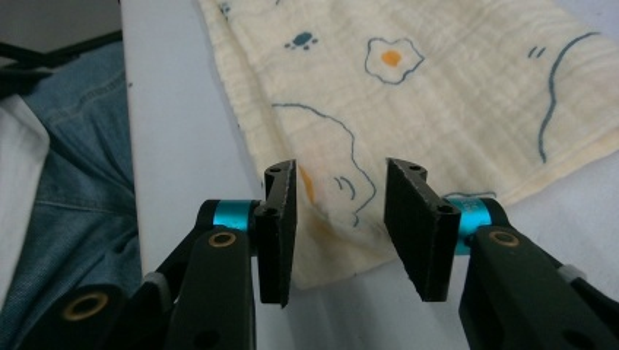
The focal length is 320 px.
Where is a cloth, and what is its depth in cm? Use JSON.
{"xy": [440, 95], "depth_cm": 13.8}
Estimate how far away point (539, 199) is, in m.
0.109
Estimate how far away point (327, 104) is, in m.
0.145
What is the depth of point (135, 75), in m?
0.179
